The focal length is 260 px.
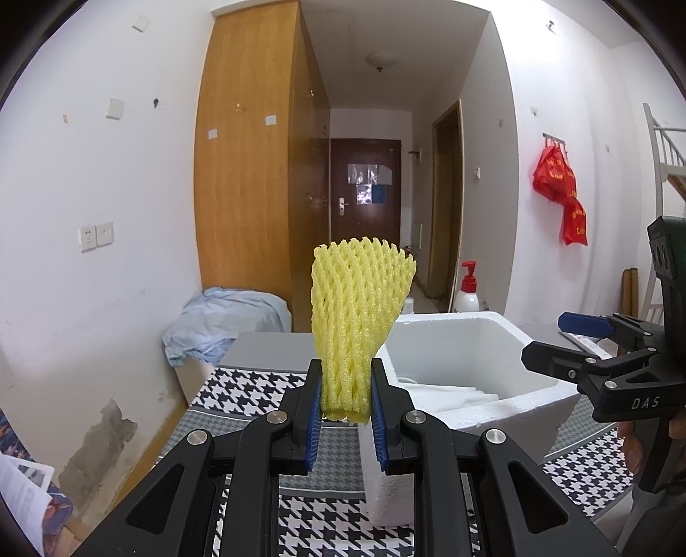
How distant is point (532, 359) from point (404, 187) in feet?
12.79

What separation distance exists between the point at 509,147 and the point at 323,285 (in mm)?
1641

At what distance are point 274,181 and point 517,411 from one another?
55.79 inches

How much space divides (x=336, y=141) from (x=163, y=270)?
3234mm

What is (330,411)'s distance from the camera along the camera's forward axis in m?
0.10

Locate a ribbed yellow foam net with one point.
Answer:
(358, 317)

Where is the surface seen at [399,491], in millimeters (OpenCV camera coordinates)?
(41, 144, 154)

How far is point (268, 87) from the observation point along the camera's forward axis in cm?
107.1

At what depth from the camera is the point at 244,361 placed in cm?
48.0

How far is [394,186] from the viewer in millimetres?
3581

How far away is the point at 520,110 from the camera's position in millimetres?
960

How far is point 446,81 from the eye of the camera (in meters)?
1.75

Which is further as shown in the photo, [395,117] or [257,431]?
[395,117]

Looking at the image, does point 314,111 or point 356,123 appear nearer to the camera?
point 314,111

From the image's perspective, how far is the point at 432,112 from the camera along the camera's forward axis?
2311 mm

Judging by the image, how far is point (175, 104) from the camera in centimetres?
88.6

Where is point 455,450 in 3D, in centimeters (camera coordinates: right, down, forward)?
(3.2, 4.4, 6.2)

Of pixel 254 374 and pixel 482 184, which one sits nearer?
pixel 254 374
